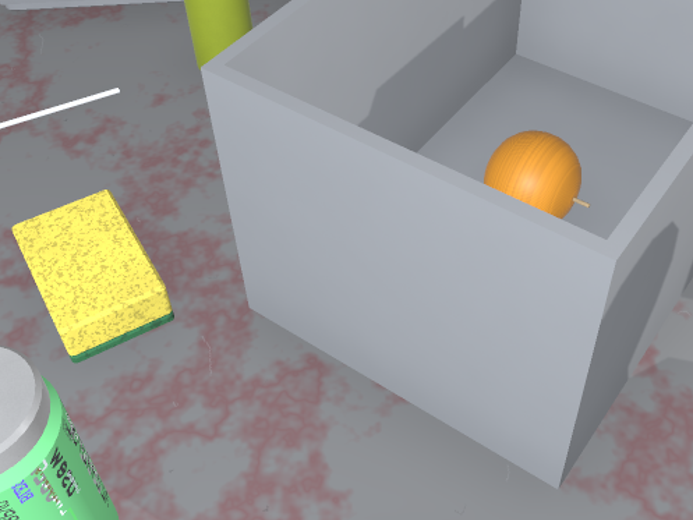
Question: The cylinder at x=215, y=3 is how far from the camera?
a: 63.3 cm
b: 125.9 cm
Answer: a

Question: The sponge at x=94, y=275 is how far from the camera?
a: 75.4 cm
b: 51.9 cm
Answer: b

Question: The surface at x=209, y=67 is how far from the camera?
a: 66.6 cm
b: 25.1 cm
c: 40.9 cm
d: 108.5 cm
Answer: c

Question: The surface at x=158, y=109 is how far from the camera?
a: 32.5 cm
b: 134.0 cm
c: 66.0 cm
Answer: c

